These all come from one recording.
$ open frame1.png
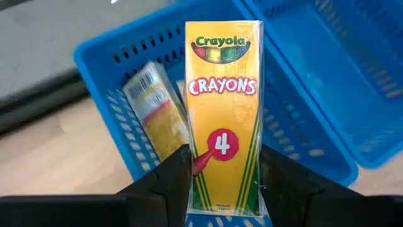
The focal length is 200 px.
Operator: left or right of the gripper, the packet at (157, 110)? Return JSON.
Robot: {"result": "left"}
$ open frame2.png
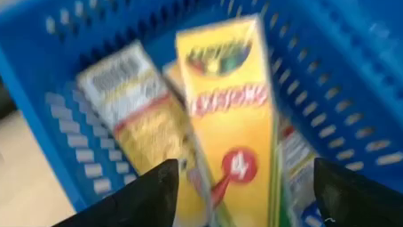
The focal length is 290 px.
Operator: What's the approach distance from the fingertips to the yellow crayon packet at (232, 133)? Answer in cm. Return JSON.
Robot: {"result_cm": 1.4}
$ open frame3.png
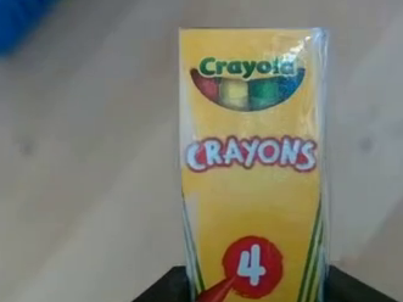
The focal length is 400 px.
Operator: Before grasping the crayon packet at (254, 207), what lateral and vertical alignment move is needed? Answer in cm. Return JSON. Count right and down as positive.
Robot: {"right_cm": 0.0, "down_cm": -2.1}
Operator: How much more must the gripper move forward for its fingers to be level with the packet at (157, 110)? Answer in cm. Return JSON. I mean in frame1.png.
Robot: {"result_cm": 4.8}
